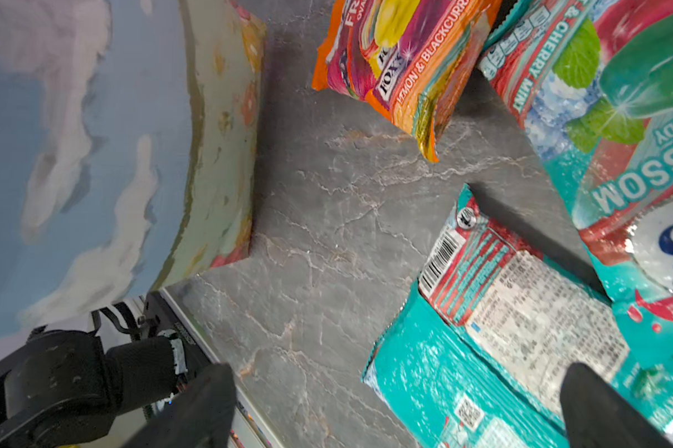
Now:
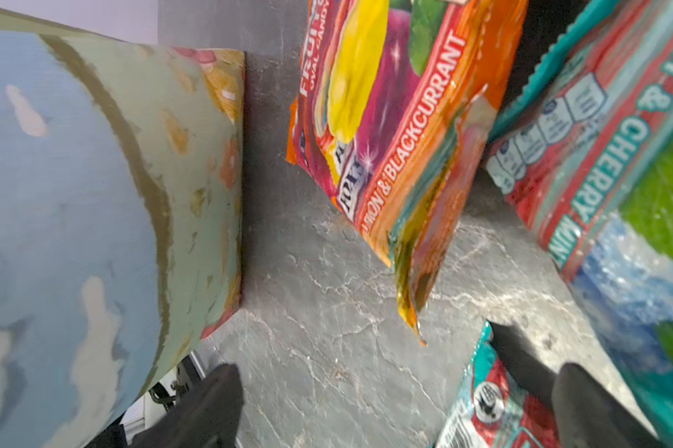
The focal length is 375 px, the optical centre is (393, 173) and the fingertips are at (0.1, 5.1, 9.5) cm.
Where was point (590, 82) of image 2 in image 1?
[542, 9]
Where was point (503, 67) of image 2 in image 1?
[497, 1]
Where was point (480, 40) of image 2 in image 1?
out of view
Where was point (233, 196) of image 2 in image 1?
[250, 135]
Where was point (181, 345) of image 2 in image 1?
[196, 253]
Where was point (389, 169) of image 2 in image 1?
[425, 54]
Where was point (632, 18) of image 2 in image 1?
out of view
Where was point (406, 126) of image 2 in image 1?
[439, 28]
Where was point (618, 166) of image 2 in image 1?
[553, 46]
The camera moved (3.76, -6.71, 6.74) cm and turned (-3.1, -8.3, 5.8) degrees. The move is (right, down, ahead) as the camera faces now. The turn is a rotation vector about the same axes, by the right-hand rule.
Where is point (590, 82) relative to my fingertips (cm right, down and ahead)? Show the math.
Same point in image 1: (542, 9)
Lens distortion: small, but non-square pixels can throw off triangulation
Estimated depth ~ 8.9 cm
Right of the camera ~ 4.7 cm
Down from the camera ~ -2.0 cm
From the fingertips = (right, down, depth) - fingertips = (4.7, -2.0, 8.9) - (0.1, 5.1, 9.5) = (4.6, -7.1, -0.6) cm
Is that point where the fingertips would close? no
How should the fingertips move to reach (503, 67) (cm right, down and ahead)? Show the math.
Same point in image 1: (497, 1)
Lens distortion: small, but non-square pixels can throw off triangulation
Estimated depth ~ 10.1 cm
Right of the camera ~ 3.0 cm
Down from the camera ~ -2.7 cm
From the fingertips = (right, down, depth) - fingertips = (3.0, -2.7, 10.1) - (0.1, 5.1, 9.5) = (2.9, -7.8, 0.6) cm
Is that point where the fingertips would close? no
